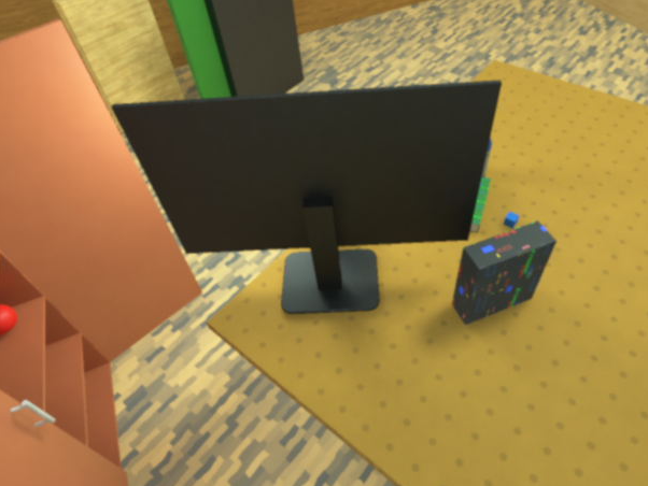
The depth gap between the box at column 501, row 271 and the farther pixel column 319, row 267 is 13.3 cm.
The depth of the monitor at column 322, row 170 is 81.6 cm.
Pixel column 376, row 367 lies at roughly 94.0 cm from the camera.
